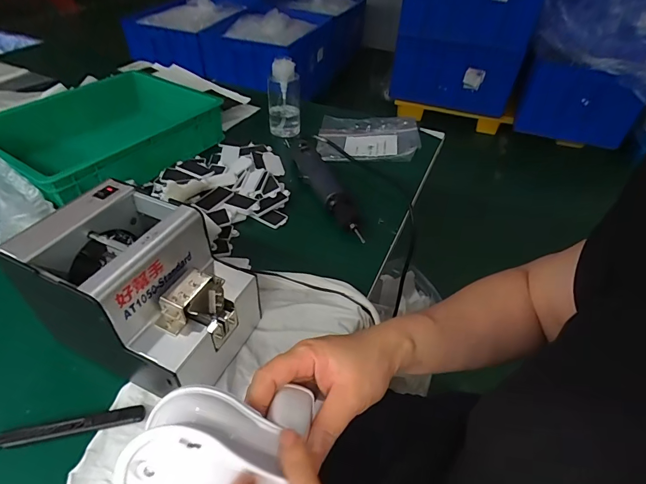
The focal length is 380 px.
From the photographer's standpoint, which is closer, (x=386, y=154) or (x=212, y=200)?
(x=212, y=200)

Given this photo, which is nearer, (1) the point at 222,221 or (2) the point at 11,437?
(2) the point at 11,437

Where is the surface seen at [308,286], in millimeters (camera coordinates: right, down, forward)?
(-18, 55, 480)

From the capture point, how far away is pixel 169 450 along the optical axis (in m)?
0.20

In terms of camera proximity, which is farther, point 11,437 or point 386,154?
point 386,154

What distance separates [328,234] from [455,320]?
237mm

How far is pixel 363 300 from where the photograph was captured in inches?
18.54

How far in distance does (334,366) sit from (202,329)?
13.6 cm

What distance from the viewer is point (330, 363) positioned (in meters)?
0.29

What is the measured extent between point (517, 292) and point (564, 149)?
81.01 inches

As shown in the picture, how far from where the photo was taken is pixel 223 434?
0.23 metres

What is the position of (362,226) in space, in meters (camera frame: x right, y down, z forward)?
(0.057, -0.023, 0.554)

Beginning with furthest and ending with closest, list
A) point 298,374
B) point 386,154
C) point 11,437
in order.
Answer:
point 386,154, point 11,437, point 298,374

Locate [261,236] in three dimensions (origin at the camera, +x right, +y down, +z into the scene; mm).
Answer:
(-90, -7, 565)

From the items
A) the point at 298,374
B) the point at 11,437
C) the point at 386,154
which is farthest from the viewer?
the point at 386,154

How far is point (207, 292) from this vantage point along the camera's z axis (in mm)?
365

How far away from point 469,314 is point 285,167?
1.416 feet

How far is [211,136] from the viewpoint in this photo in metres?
0.71

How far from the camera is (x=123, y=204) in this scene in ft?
1.29

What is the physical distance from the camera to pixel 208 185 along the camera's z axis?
0.60 meters

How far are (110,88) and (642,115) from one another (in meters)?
2.08

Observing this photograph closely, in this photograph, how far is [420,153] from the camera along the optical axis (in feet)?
2.38

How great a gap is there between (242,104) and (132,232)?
0.52 m
